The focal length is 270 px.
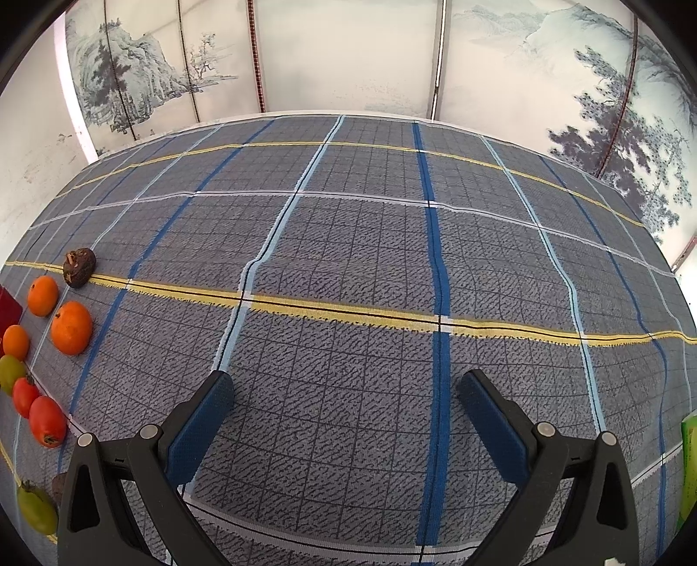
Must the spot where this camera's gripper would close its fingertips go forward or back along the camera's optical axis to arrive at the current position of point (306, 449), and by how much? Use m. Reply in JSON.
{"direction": "back", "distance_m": 0.035}

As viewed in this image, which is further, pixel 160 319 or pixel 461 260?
pixel 461 260

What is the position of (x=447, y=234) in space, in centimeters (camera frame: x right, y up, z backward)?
(6.7, 4.1, -16.9)

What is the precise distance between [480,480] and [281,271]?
0.484ft

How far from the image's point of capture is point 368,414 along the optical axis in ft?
0.339

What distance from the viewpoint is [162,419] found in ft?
0.316

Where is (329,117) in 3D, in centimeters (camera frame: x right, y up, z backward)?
(-2.5, 25.6, -32.4)

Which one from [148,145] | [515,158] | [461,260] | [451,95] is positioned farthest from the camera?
[451,95]

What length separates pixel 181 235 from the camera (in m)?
0.173

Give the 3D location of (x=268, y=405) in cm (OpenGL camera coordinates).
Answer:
(-3.4, -4.7, -10.5)

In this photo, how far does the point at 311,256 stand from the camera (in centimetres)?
15.6

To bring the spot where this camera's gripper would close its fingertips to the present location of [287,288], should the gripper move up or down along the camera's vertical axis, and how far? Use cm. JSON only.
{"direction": "up", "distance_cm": 4.1}

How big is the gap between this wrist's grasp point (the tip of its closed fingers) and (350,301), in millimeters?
35

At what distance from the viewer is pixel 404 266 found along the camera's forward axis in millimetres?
151

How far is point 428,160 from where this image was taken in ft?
0.780

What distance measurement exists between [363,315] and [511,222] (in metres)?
0.150

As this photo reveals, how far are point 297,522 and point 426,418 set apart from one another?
70 millimetres

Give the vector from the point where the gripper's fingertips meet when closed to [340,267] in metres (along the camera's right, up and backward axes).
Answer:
(-0.005, 0.052, -0.021)

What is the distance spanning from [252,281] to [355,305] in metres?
0.060

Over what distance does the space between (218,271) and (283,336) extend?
0.212ft

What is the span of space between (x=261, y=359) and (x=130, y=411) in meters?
0.084

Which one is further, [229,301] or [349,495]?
[229,301]

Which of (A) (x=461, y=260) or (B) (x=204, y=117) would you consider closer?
(A) (x=461, y=260)

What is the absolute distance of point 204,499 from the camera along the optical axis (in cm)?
7.7

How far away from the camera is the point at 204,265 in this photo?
15.4 centimetres

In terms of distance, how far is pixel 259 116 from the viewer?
1.173 feet

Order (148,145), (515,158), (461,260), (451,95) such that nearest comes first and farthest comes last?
(461,260) → (515,158) → (148,145) → (451,95)
